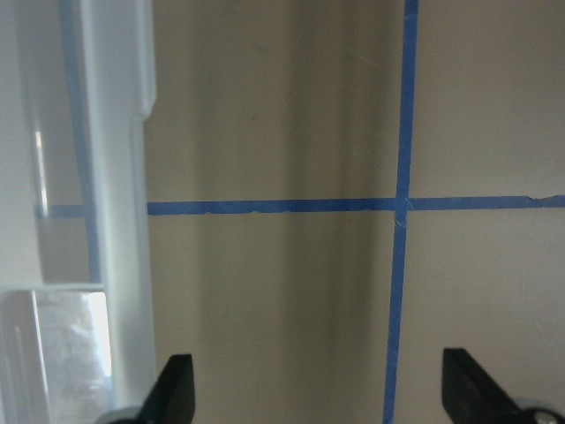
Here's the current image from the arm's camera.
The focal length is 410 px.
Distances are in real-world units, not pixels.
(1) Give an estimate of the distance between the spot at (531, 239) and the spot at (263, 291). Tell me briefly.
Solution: Looks like 22.4 cm.
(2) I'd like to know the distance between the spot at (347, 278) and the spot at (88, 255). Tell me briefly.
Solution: Looks like 20.4 cm.
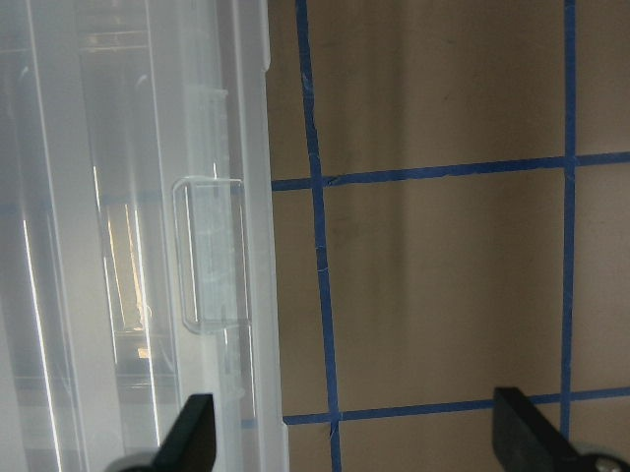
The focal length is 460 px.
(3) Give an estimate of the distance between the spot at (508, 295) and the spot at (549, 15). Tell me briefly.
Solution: Looks like 26.0 cm.
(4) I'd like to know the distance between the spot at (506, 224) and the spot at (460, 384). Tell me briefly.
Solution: Looks like 16.8 cm.
